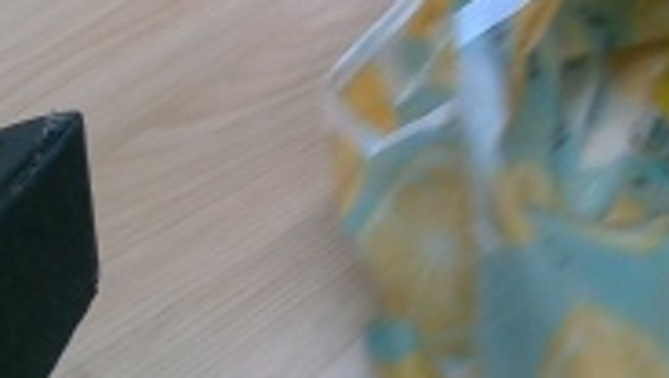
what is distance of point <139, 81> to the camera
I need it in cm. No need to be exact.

29 centimetres.

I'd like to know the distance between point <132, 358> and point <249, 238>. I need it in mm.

49 millimetres.

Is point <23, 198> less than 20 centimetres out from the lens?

Yes.

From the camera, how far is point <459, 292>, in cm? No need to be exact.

21 centimetres.

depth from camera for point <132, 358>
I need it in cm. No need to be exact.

24 centimetres.

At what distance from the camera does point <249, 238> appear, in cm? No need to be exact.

26 centimetres.

